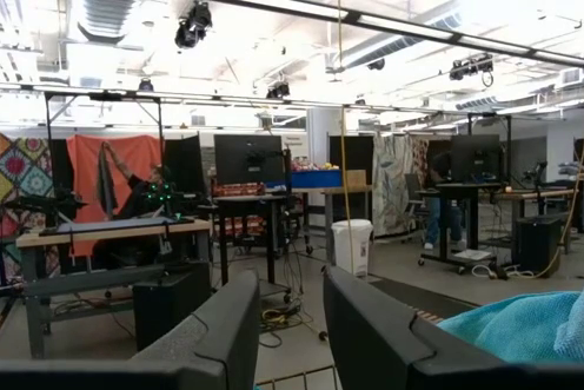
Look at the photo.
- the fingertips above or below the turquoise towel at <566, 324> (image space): Above
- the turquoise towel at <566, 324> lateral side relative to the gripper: Right
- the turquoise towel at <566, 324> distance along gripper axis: 5.3 in
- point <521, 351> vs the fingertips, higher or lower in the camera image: Lower
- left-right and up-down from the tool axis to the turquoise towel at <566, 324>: 8.4 in to the right and 4.4 in down
